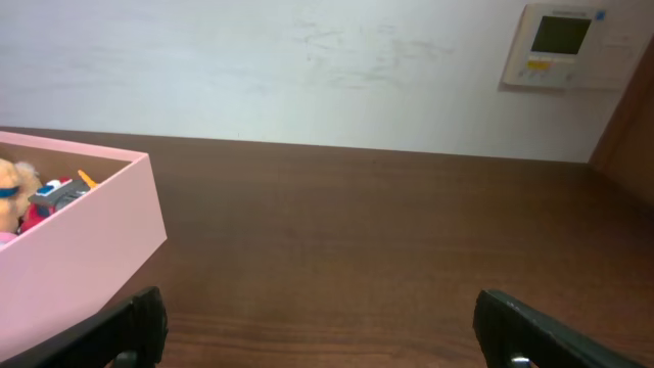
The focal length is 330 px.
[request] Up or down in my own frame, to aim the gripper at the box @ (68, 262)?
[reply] Down.
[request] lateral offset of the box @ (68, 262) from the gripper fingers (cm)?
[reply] 18.8 cm to the left.
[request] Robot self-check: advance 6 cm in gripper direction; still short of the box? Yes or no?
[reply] Yes.
